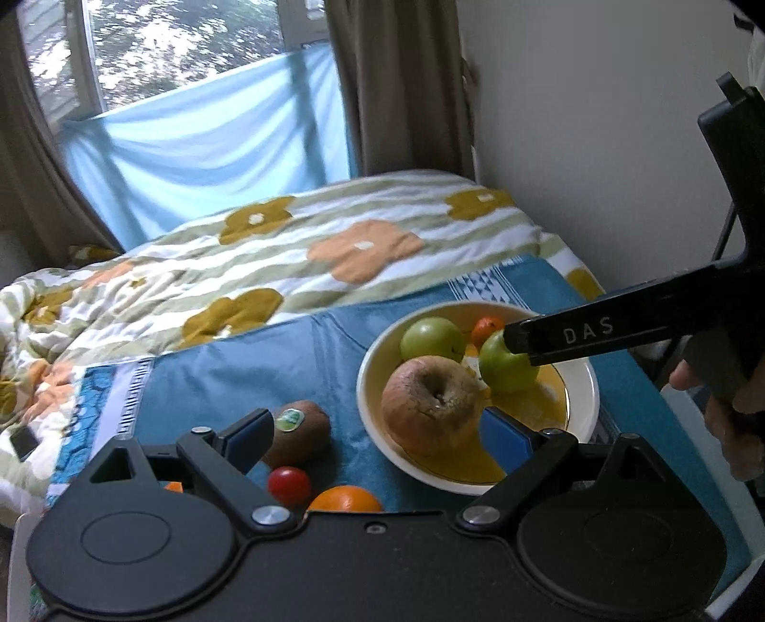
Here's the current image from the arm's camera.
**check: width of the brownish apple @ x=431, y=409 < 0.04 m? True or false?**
False

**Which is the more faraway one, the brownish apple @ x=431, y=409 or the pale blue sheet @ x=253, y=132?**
The pale blue sheet

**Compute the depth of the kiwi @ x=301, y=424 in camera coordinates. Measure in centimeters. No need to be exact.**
Approx. 27 cm

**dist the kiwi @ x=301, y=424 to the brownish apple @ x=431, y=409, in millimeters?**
Approx. 104 mm

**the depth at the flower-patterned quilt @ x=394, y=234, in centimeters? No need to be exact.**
Approx. 93 cm

